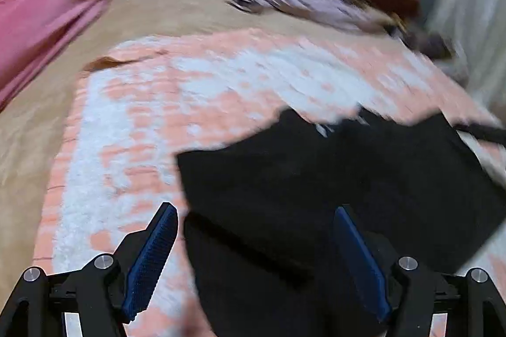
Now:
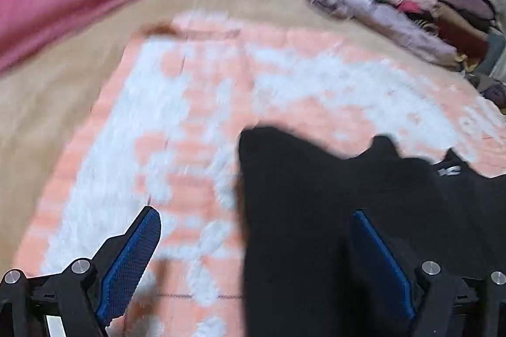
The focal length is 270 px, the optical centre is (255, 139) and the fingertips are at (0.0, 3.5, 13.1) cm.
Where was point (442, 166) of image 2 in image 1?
[356, 123]
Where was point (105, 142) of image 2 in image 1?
[78, 159]
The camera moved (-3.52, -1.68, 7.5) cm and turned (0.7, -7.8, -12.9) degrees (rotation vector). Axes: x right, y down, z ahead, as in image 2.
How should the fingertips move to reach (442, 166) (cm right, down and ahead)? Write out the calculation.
Match in image 1: (356, 123)
Lens distortion: too large to triangulate
Estimated depth ≈ 23.8 cm
Right of the camera ≈ 20.0 cm
Down from the camera ≈ 2.8 cm
From the fingertips = (right, down, depth) − fingertips = (20.0, 2.8, 23.8) − (0.0, 3.5, 13.1) = (20.0, -0.7, 10.7) cm
If I closed now, would that point be between the fingertips? no
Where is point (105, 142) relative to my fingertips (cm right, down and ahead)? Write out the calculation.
Match in image 1: (78, 159)
Lens distortion: too large to triangulate
Estimated depth ≈ 18.5 cm
Right of the camera ≈ -11.6 cm
Down from the camera ≈ 0.2 cm
From the fingertips = (right, down, depth) − fingertips = (-11.6, 0.2, 18.5) − (0.0, 3.5, 13.1) = (-11.6, -3.3, 5.4) cm
If I closed now, would that point be between the fingertips? no
